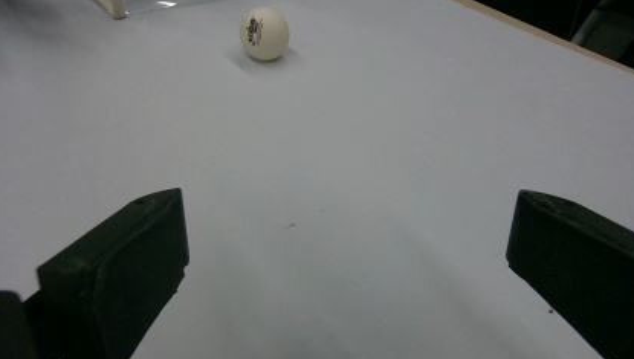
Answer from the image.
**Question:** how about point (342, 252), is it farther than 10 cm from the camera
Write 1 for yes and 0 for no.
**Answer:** 1

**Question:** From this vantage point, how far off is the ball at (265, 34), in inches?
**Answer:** About 9.9 in.

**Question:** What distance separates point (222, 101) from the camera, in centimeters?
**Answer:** About 23.6 cm.

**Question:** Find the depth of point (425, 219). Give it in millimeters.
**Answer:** About 187 mm.

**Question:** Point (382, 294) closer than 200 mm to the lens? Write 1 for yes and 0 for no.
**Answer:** 1

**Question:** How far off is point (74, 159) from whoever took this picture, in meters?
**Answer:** About 0.187 m.

